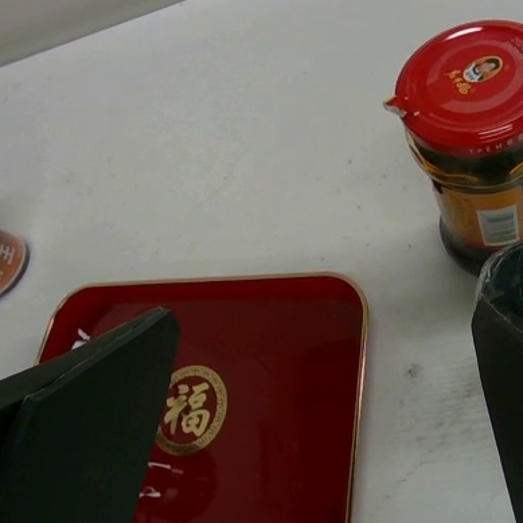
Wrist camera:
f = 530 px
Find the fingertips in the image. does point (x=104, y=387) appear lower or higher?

Lower.

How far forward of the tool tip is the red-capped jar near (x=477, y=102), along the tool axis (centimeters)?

9.1

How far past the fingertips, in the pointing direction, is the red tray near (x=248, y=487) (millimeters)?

7

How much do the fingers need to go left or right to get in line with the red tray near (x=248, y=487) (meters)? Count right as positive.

-0.047

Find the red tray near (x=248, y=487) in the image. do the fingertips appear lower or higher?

Higher.

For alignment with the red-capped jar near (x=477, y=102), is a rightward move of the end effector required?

Yes.

